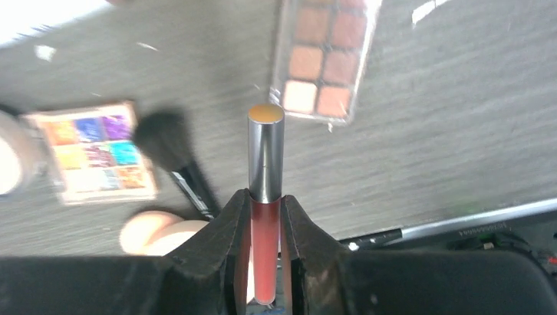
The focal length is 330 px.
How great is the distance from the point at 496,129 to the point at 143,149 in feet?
0.760

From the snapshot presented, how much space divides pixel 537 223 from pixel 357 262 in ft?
0.907

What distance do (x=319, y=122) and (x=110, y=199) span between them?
160mm

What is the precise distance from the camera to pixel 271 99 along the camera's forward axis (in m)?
0.210

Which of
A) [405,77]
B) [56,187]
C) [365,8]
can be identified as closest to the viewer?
[365,8]

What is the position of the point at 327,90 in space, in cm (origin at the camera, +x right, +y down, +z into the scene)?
(3.0, -4.1, 20.5)

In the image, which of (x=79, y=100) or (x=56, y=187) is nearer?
(x=79, y=100)

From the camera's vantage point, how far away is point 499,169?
0.767 feet

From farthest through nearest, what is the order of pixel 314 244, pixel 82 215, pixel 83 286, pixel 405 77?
pixel 82 215 → pixel 405 77 → pixel 314 244 → pixel 83 286

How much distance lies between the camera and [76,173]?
23.1 cm

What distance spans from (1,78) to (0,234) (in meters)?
0.137

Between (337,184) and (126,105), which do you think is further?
(337,184)

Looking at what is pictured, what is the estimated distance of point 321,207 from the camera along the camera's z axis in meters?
0.250

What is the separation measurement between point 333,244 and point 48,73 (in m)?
0.215

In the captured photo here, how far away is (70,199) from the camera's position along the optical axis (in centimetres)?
24.0

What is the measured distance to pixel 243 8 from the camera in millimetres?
191

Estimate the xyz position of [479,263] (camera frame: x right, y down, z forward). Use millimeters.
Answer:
(20, 11, 34)

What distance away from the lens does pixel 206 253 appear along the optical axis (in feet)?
0.261

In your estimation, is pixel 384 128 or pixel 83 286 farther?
pixel 384 128

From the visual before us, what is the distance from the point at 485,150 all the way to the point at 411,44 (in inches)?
3.65

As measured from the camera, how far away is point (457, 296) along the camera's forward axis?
1.24 inches

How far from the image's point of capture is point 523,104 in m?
0.213

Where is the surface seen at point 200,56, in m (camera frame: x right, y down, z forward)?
(-0.048, -0.062, 0.202)
